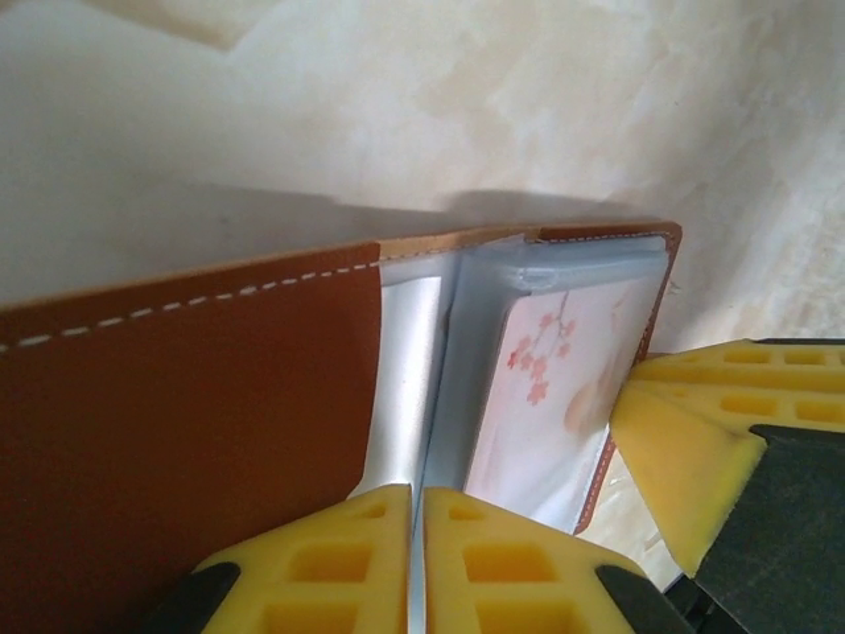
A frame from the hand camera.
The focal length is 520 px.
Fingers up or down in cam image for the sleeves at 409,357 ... up
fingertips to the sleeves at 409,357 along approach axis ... 0.2in
